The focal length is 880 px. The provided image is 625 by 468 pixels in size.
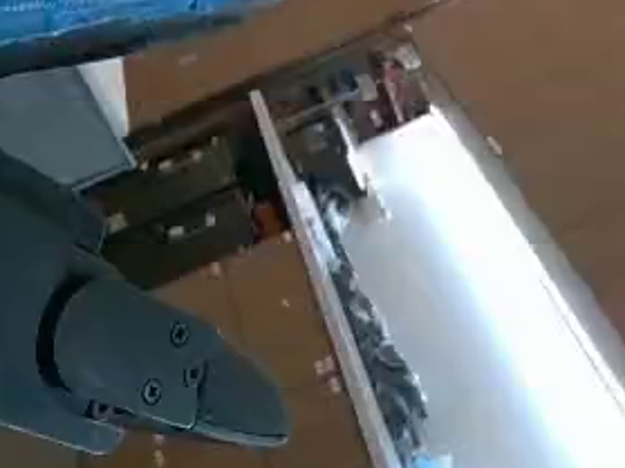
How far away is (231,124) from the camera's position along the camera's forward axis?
11.068ft

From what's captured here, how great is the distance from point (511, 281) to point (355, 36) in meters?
1.172

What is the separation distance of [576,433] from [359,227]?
3.528 ft

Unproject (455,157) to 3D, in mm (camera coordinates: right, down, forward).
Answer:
(530, -284, 3251)

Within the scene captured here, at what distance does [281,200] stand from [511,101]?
0.849m

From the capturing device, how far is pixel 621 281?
232.1 centimetres

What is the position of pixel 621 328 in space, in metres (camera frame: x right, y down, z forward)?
(0.776, 0.235, 2.231)

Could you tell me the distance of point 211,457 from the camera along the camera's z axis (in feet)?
8.119

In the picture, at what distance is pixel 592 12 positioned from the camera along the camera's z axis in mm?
3070

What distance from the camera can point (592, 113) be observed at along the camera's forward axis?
274.8 cm

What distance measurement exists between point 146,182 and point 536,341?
58.76 inches

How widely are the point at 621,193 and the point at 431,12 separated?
1.209 metres

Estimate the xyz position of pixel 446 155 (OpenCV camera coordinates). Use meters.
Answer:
(0.501, -0.294, 3.278)

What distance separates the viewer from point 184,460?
2.497 m

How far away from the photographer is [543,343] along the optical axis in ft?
8.758

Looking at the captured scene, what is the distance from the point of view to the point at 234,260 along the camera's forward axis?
2.915 m

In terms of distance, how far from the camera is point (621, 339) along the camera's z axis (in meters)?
2.216

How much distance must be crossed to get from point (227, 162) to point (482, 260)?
3.228 feet
